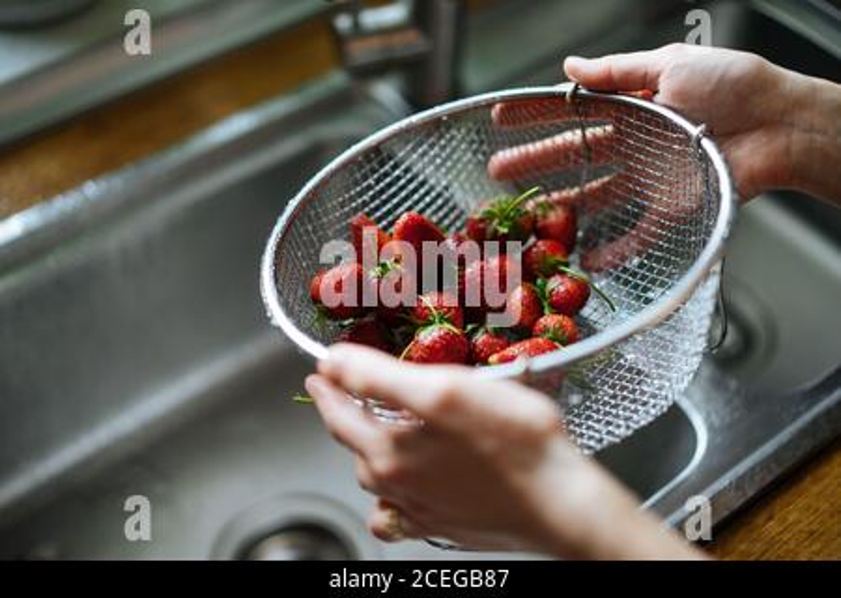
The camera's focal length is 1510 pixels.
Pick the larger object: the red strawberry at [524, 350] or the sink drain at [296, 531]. The sink drain.
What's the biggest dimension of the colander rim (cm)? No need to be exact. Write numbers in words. Twenty-one centimetres.
